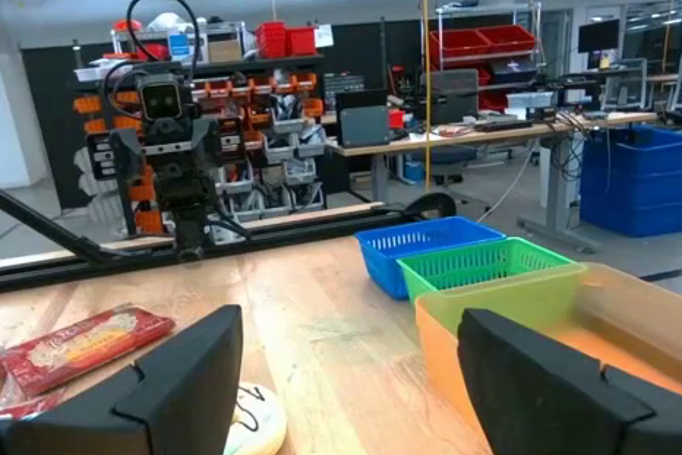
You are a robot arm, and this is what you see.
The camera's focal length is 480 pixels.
How far forward must the end effector still travel before its fingertips draw even with the white donut at (249, 422)?
(A) 39.5 in (B) 12.0 in (C) 6.6 in (D) 21.7 in
=> C
Sideways adjustment for the white donut at (249, 422)?
(A) 1.9 in to the right (B) 1.9 in to the left
=> B
In the gripper frame, how far must I translate up or down so I'm aligned with the white donut at (249, 422)?
(A) 6.9 in down (B) 6.9 in up
=> A
